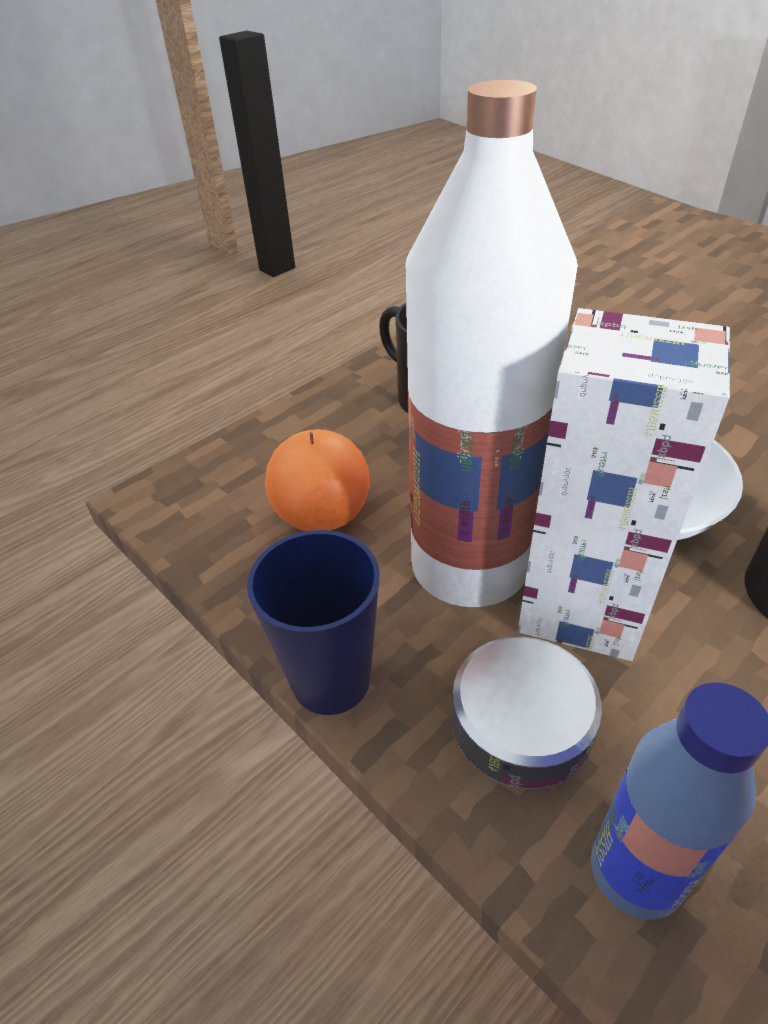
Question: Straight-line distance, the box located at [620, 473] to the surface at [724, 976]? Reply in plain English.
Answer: That's roughly 24.4 centimeters.

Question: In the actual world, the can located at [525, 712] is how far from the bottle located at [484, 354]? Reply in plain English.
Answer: Straight line: 19.9 centimeters.

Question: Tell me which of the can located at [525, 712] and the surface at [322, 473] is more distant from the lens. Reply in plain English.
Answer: The surface at [322, 473] is more distant.

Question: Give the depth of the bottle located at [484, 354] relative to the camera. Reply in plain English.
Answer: That's 34.7 centimeters.

